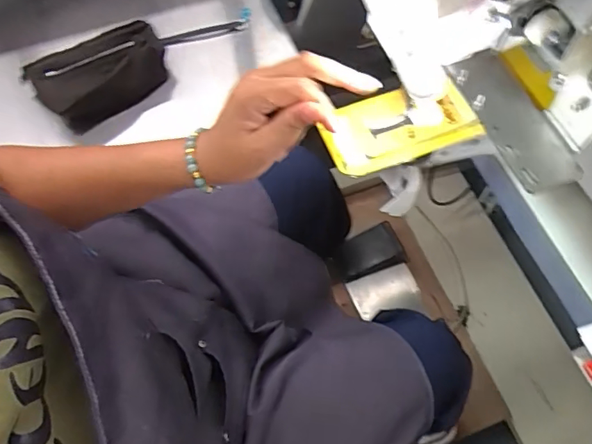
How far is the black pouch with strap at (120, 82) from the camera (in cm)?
93.9
